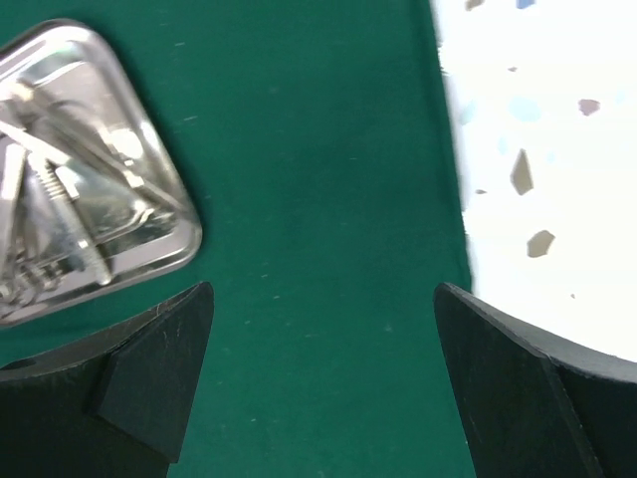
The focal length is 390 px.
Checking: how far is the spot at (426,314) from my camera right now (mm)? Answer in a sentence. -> The camera sees the spot at (426,314) at a depth of 263 mm.
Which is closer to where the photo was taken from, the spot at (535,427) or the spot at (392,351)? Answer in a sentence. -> Looking at the spot at (535,427) and the spot at (392,351), the camera sits closer to the spot at (535,427).
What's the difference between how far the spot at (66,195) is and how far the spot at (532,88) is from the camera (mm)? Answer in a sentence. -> The spot at (66,195) is more remote from the camera than the spot at (532,88) by 70 mm.
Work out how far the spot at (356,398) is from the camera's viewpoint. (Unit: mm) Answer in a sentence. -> Measured from the camera, the spot at (356,398) is 301 mm away.
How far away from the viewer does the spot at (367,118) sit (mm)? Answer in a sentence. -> The z-distance from the camera to the spot at (367,118) is 223 mm.
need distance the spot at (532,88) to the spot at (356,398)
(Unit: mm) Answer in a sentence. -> The direct distance between the spot at (532,88) and the spot at (356,398) works out to 239 mm.
